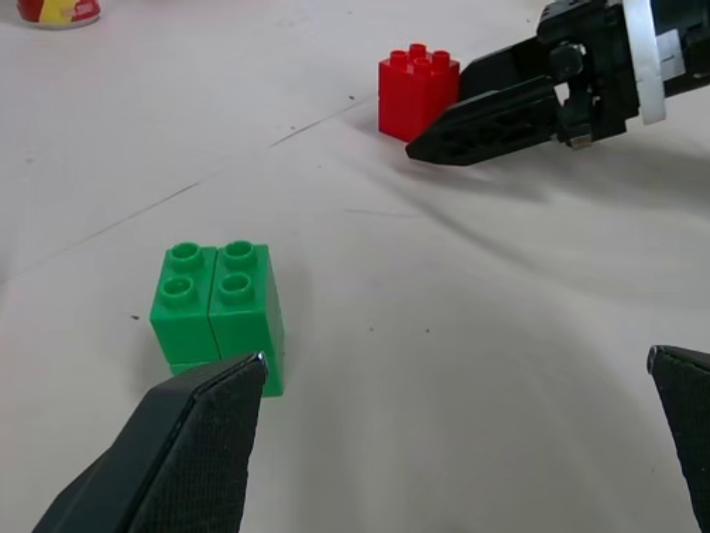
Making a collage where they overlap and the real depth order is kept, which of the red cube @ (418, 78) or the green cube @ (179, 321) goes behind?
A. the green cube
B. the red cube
B
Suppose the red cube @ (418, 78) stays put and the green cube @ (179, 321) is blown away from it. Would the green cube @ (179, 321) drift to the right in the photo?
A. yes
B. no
B
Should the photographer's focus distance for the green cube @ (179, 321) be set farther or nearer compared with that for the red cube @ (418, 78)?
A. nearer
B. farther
A
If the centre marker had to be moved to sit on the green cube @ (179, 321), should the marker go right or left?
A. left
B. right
A
